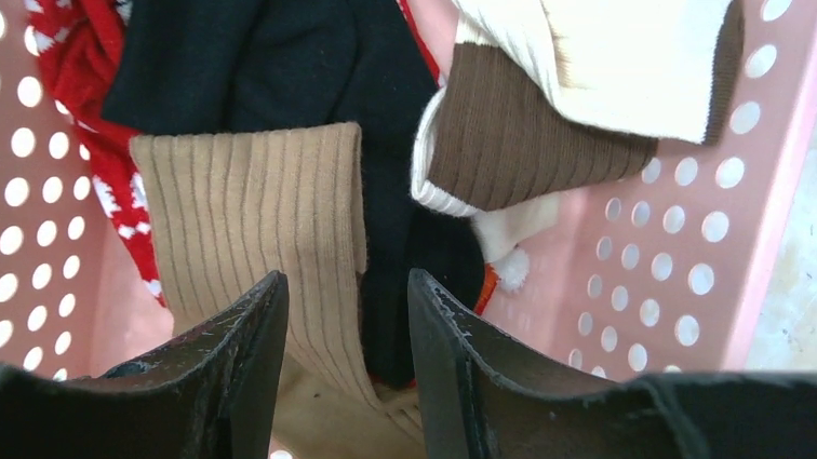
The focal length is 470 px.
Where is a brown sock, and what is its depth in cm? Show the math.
Pixel: (513, 153)
Opposite edges: (489, 211), (551, 105)
Size in the image = √((551 − 489)² + (211 − 105)²) = 123 px
Actual size ≈ 4.1 cm
Depth = focal length × actual size / size in the image = 470 × 4.1 / 123 = 15.7 cm
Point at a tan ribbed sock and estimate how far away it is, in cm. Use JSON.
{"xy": [253, 192], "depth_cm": 15.8}
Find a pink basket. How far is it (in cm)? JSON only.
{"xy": [638, 300], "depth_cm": 15.0}
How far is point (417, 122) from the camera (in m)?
0.167
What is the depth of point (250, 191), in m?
0.158
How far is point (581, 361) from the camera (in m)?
0.175
